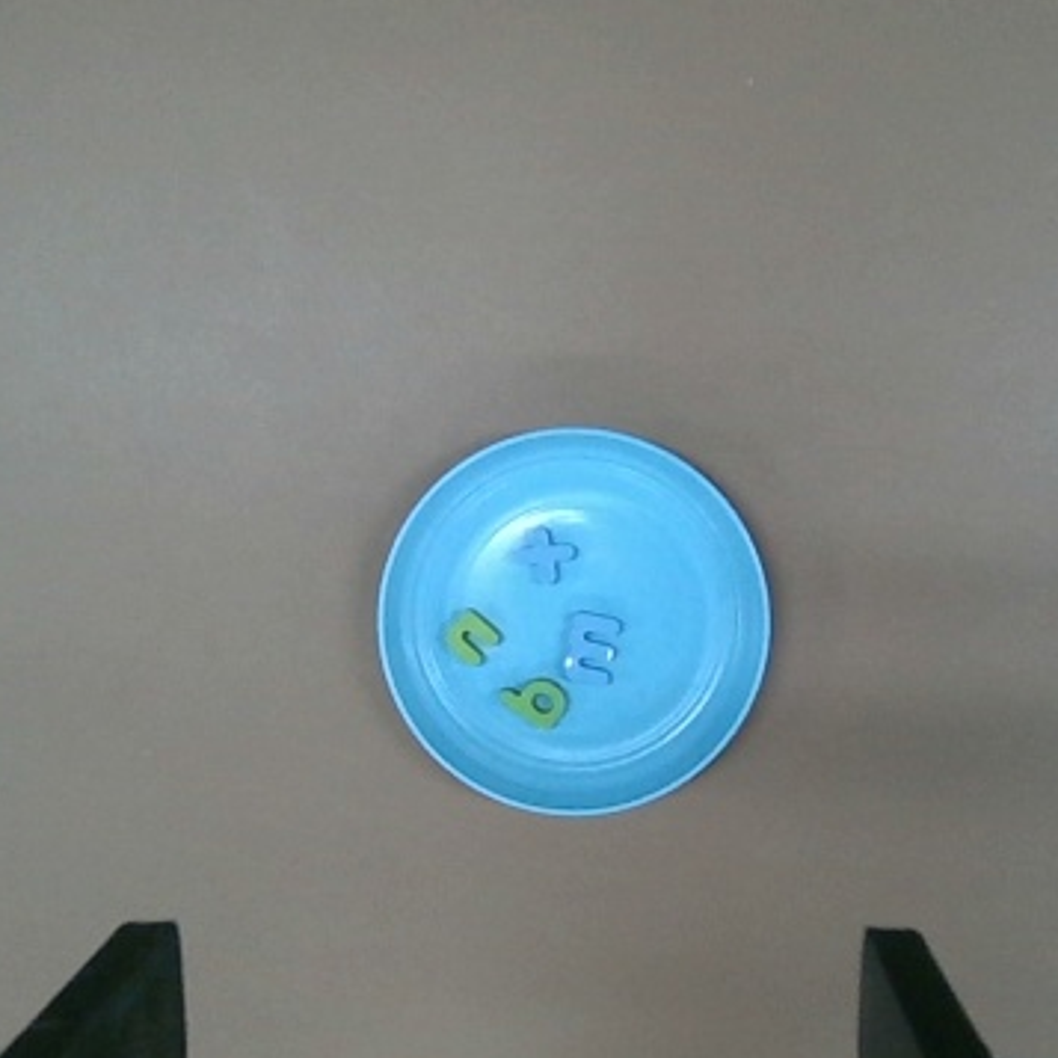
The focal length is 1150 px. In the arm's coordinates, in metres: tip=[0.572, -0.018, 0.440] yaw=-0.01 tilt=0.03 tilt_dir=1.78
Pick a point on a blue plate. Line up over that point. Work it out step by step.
Blue plate: at (573, 591)
Spot straight below the gripper: (580, 623)
Error right in the picture ≈ -0.003 m
Error up in the picture ≈ 0.017 m
Picture right, in the arm's axes = (cos(yaw), sin(yaw)) = (cos(-0.01), sin(-0.01)) = (1.000, -0.010)
Picture up, in the arm's axes = (-sin(yaw), cos(yaw)) = (0.010, 1.000)
Move = error right · picture right + error up · picture up = -0.003 · (1.000, -0.010) + 0.017 · (0.010, 1.000) = (-0.003, 0.017) m
Goal = tip + move = (0.572, -0.018) + (-0.003, 0.017) = (0.569, -0.001) m
Length of the move = √((-0.003)² + 0.017²) = 0.017 m
Lined up before the move (within 0.02 m)? 0.017 < 0.02, so yes
